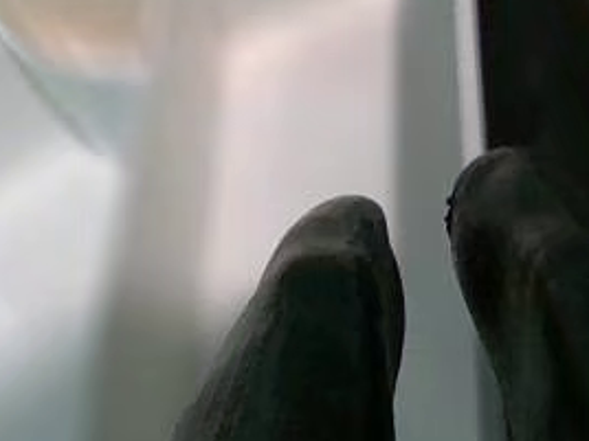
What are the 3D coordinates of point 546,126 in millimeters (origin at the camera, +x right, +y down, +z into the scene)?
(48, -18, 166)

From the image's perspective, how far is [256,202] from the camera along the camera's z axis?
7.38 inches

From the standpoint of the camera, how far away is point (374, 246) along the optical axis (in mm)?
83

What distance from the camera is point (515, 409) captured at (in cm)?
7.7

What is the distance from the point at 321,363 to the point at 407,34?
0.141 metres

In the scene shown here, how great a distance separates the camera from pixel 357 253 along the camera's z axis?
0.260ft

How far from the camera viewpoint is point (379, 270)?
7.9 cm

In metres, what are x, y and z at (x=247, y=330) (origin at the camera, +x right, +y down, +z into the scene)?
(-0.004, 0.009, 0.075)

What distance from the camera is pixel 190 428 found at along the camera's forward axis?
6.8cm

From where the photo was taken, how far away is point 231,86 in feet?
0.652

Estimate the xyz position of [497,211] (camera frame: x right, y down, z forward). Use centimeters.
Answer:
(1.9, -0.1, 8.3)

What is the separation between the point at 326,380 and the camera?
0.217 feet

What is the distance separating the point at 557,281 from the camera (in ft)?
0.232
